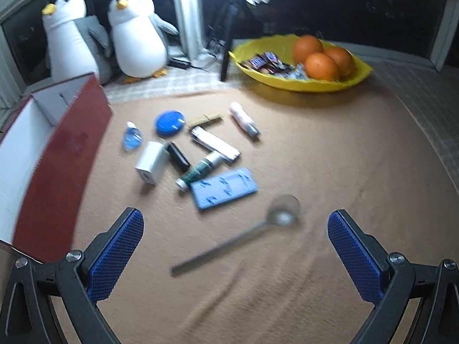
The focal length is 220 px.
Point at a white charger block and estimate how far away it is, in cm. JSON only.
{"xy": [150, 164], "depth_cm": 26.7}
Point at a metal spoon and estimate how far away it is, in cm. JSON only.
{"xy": [244, 237], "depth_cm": 23.7}
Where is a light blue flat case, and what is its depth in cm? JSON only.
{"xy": [223, 188], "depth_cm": 27.4}
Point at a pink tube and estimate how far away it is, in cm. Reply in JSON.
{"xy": [244, 119], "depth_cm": 33.9}
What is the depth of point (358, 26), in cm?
51.2
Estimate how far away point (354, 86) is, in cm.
42.8
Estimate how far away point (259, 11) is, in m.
0.494
